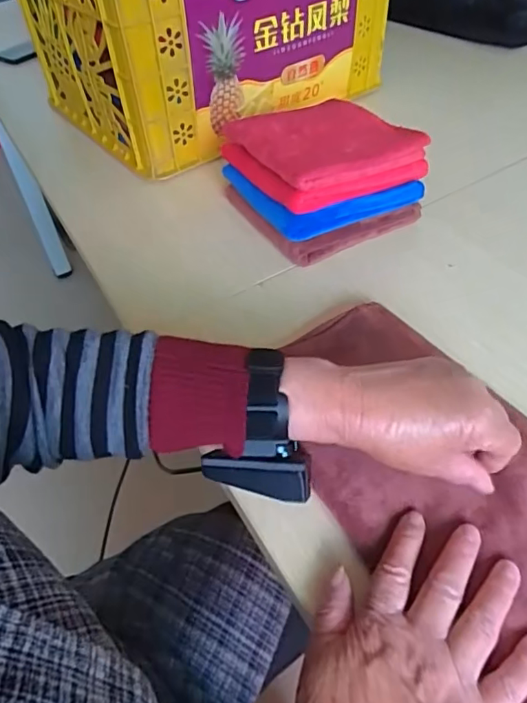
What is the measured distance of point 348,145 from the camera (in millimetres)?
525

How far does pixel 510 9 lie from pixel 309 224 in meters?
0.943

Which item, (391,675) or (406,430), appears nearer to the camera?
(391,675)

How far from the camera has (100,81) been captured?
27.30 inches

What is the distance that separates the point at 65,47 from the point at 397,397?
0.741 m

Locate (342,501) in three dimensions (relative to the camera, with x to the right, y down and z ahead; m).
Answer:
(0.052, 0.096, 0.369)

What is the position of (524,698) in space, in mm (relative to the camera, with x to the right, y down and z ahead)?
(130, 171, 296)

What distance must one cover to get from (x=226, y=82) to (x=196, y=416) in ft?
1.768

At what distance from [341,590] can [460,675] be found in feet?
0.232

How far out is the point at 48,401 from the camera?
0.318m

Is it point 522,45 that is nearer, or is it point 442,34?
point 522,45

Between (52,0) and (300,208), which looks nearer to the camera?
(300,208)

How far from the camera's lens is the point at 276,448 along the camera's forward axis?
1.169ft

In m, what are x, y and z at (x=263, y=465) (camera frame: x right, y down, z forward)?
(-0.001, 0.071, 0.356)

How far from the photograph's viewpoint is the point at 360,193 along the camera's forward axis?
0.534 metres

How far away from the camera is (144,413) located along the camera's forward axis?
0.326 metres

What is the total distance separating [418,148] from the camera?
53.4 cm

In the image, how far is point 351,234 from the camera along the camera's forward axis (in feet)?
1.869

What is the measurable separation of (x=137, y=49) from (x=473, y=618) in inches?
24.45

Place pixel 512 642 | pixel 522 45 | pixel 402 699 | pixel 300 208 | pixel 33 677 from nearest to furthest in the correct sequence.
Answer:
pixel 33 677 → pixel 402 699 → pixel 512 642 → pixel 300 208 → pixel 522 45

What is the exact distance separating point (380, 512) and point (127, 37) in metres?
0.548

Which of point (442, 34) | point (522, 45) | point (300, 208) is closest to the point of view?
point (300, 208)

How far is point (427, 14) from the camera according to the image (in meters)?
1.148
